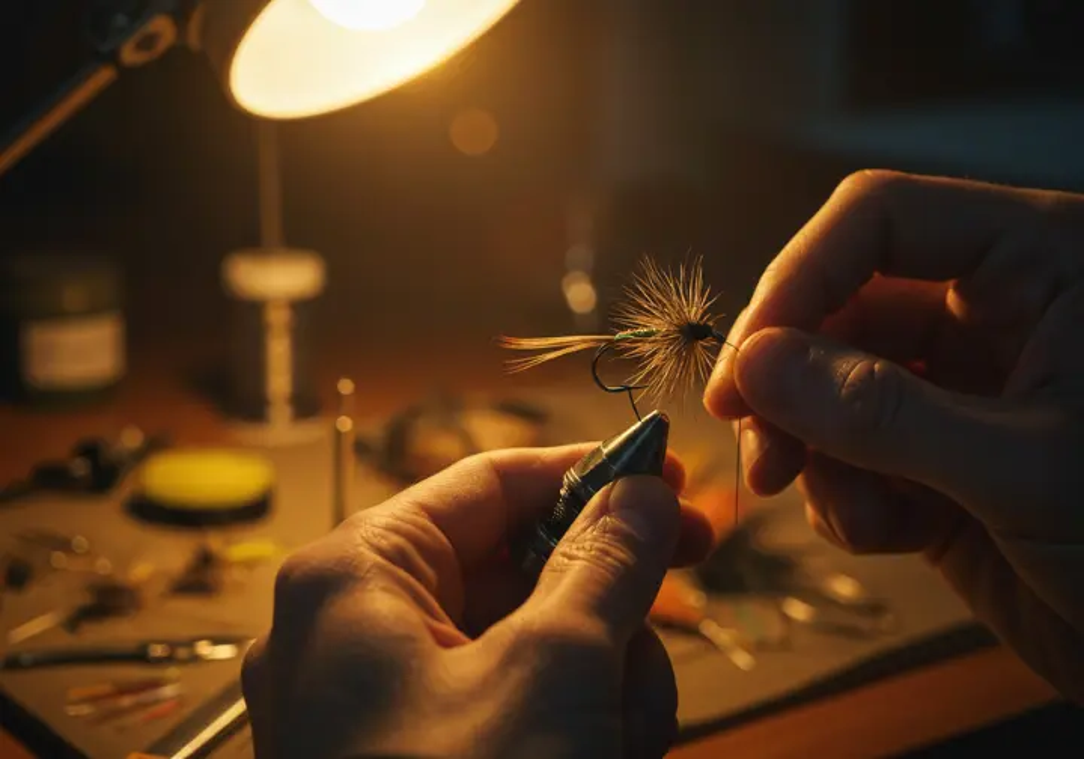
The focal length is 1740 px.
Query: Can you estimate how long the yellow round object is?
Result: 0.053 m.
